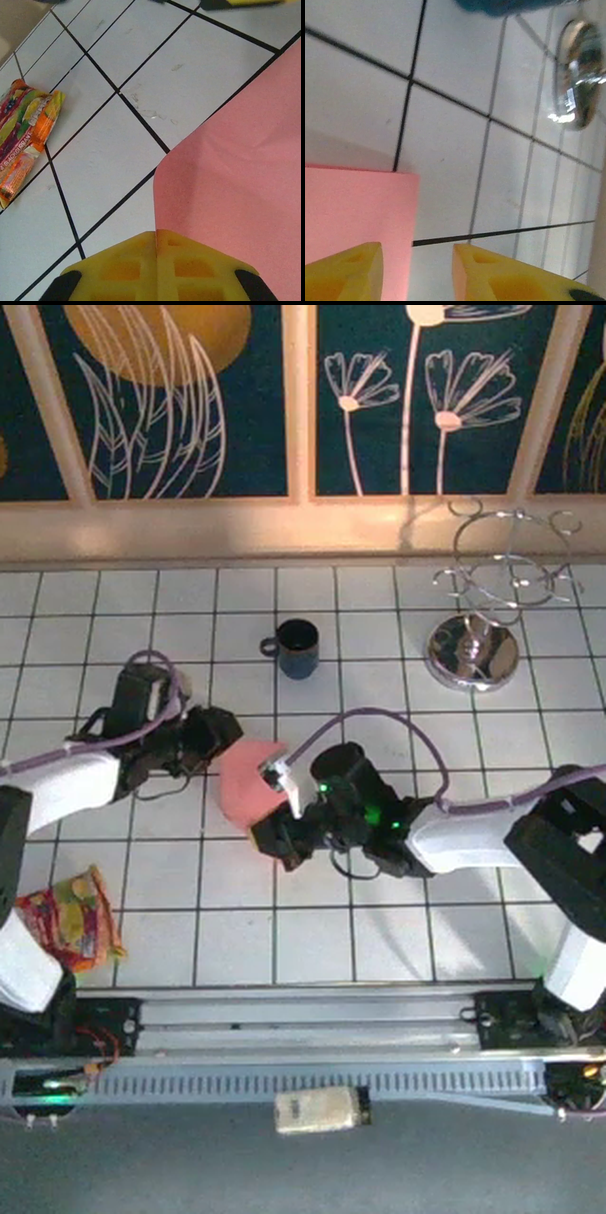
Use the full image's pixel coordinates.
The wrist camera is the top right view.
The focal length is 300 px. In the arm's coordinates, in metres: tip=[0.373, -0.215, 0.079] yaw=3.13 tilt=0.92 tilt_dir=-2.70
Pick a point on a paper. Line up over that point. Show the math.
Paper: pixel (345, 222)
Where the gripper would land: (317, 218)
Offset right in the picture: about 0.015 m
Offset up in the picture: about -0.006 m
Picture right, in the arm's axes = (cos(yaw), sin(yaw)) = (cos(3.13), sin(3.13)) = (-1.000, 0.012)
Picture up, in the arm's axes = (-sin(yaw), cos(yaw)) = (-0.012, -1.000)
Move = offset right * picture right + offset up * picture up = 0.015 * (-1.000, 0.012) + (-0.006) * (-0.012, -1.000) = (-0.015, 0.006) m
Goal = tip + move = (0.373, -0.215) + (-0.015, 0.006) = (0.358, -0.209) m
Length of the move = sqrt((-0.015)^2 + 0.006^2) = 0.016 m
Lined up already (within 0.02 m)? 0.016 < 0.02, so yes
